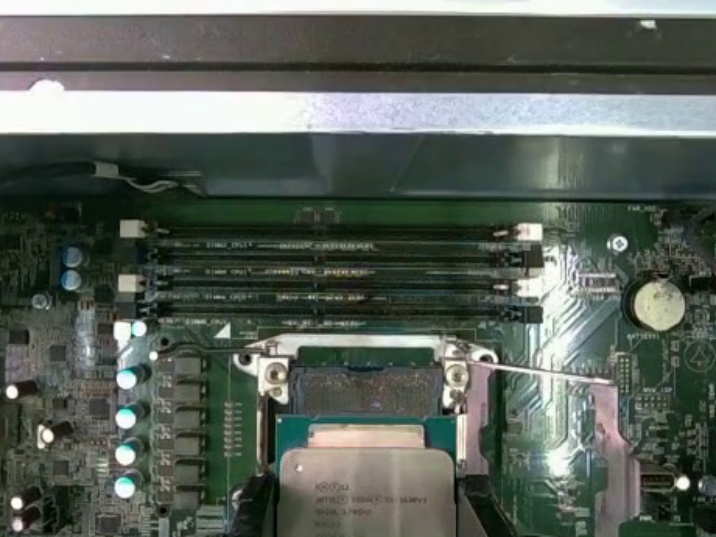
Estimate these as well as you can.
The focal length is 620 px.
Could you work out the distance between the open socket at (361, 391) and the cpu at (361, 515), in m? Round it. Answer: about 0.09 m
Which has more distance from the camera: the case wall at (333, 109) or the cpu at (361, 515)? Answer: the cpu
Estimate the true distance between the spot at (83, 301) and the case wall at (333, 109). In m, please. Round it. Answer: about 0.18 m
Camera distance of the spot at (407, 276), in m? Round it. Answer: about 0.24 m
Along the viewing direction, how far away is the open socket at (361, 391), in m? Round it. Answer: about 0.24 m
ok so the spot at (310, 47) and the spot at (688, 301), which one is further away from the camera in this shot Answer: the spot at (688, 301)
